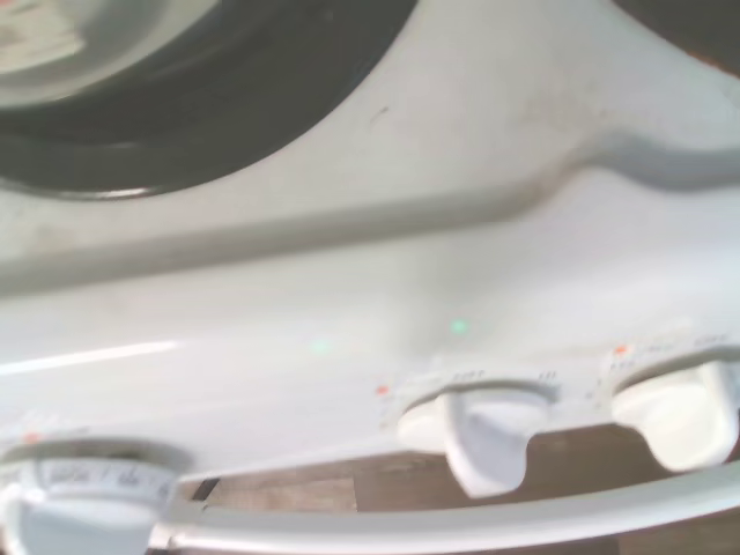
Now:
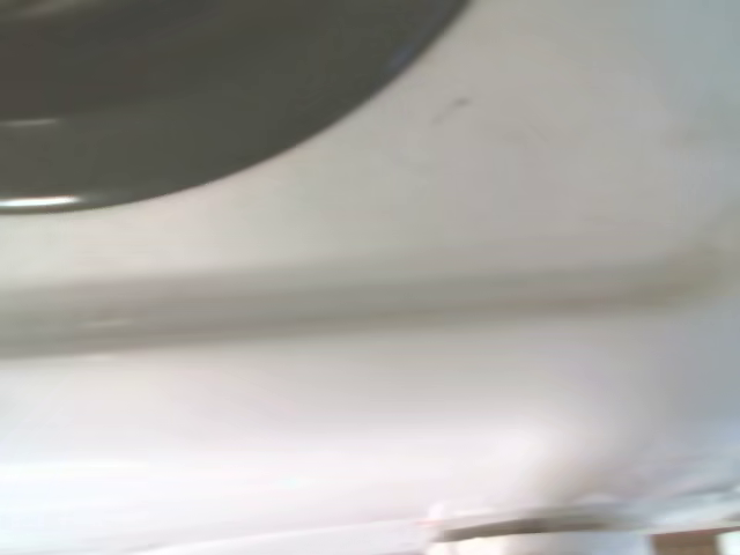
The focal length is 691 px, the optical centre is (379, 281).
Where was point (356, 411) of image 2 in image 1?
[312, 298]
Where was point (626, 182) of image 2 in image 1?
[470, 153]
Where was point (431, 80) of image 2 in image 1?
[347, 102]
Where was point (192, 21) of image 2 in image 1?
[203, 81]
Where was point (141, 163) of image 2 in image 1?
[180, 166]
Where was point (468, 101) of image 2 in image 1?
[371, 112]
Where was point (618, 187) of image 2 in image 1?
[466, 157]
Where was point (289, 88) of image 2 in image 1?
[262, 114]
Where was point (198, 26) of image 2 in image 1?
[207, 83]
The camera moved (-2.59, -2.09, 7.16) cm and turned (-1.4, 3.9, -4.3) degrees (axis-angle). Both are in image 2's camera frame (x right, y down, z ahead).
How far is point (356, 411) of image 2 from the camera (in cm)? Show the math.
In image 1: (312, 298)
Lens distortion: small
Without the rotation = (312, 298) rotated by (1.4, -3.9, 4.3) degrees = (264, 274)
Parallax in y = 274 - 411 = -137 px
Pixels from centre = 274 - 281 = -7 px
Depth = (focal length * move down - pixels from centre * move ahead) / parallax = (691 * (-2.09) - (-7) * 7.16) / (-137) = (-1444.19 - (-50.12)) / (-137) = -1394.07 / (-137) = 10.2 cm
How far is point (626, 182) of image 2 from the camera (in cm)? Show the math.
In image 1: (470, 153)
Lens distortion: small
Without the rotation = (470, 153) rotated by (1.4, -3.9, 4.3) degrees = (433, 142)
Parallax in x = 433 - 626 = -193 px
Pixels from centre = 433 - 379 = 54 px
Depth = (focal length * move right - pixels from centre * move ahead) / parallax = (691 * (-2.59) - 54 * 7.16) / (-193) = (-1789.69 - 386.64) / (-193) = -2176.33 / (-193) = 11.3 cm
